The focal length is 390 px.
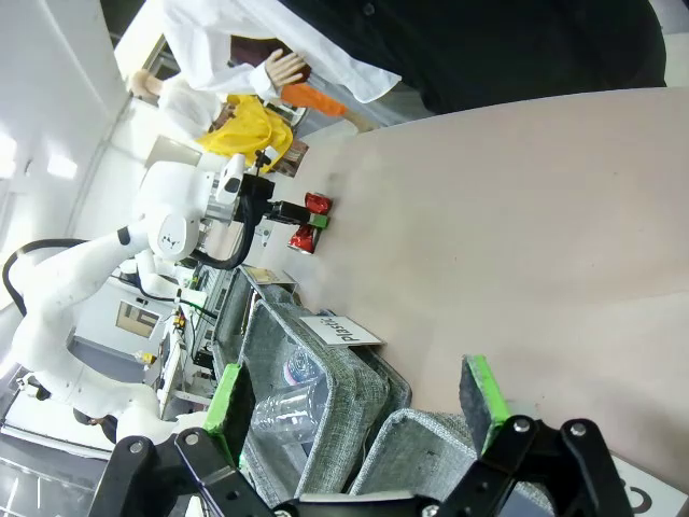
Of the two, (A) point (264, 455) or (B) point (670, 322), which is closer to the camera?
(B) point (670, 322)

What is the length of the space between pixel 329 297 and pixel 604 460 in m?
0.581

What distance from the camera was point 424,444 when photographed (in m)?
0.316

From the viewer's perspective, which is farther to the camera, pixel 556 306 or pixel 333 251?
pixel 333 251

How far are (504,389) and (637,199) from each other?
19.9 cm

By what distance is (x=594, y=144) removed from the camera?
0.305m

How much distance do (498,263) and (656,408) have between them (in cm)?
21.1

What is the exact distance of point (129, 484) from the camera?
7.3cm

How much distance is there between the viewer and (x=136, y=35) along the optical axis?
4125 mm

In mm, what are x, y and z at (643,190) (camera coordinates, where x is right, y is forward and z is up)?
(244, 251, 62)

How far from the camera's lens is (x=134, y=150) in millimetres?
4966

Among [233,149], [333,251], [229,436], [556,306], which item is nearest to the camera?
[229,436]

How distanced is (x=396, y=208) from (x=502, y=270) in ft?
0.774

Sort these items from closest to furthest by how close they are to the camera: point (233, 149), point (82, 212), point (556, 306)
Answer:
1. point (556, 306)
2. point (233, 149)
3. point (82, 212)

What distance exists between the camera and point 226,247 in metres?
2.303

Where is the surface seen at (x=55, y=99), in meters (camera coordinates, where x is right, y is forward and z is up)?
(-2.501, 2.484, 1.434)

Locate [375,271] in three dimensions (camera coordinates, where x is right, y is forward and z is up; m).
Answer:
(0.042, 0.560, -0.008)

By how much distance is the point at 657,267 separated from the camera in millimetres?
225

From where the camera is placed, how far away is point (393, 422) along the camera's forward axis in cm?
28.8

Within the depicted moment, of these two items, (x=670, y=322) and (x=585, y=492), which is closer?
(x=585, y=492)

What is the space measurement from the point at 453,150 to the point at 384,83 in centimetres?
51.4

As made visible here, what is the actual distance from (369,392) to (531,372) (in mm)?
163

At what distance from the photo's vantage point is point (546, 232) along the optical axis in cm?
33.1
